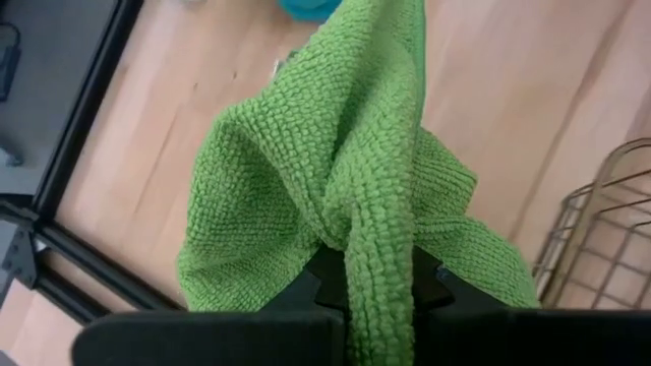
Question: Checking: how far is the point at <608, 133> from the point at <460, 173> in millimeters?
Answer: 259 mm.

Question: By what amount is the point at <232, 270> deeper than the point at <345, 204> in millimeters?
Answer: 30 mm.

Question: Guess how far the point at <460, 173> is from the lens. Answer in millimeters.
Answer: 112 mm.

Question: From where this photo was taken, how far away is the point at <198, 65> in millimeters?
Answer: 380 mm.

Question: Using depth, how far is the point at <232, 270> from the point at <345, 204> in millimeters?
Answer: 52 mm.

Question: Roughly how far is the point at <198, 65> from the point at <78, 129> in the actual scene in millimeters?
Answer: 176 mm.

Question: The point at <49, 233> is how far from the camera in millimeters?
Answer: 392 mm.

